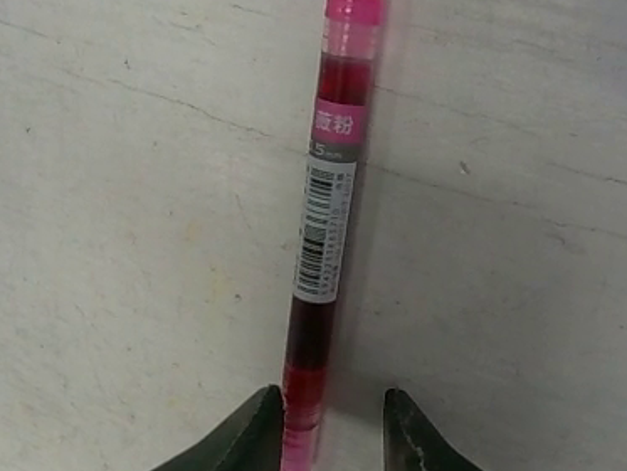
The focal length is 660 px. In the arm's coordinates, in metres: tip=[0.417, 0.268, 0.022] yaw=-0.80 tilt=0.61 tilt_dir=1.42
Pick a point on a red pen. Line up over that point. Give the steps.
Red pen: at (353, 10)
Where the gripper would land: (342, 393)
Offset right in the image ≈ 0.007 m
Offset up in the image ≈ 0.081 m
Image right, in the arm's axes = (cos(yaw), sin(yaw)) = (cos(-0.80), sin(-0.80)) = (0.697, -0.717)
Image up, in the arm's axes = (-sin(yaw), cos(yaw)) = (0.717, 0.697)
Move = offset right · image right + offset up · image up = 0.007 · (0.697, -0.717) + 0.081 · (0.717, 0.697) = (0.063, 0.051) m
Target = tip + move = (0.417, 0.268) + (0.063, 0.051) = (0.480, 0.319) m
Distance to move = √(0.063² + 0.051²) = 0.081 m
Lined up before moving (within 0.02 m)? 0.081 ≥ 0.02, so no
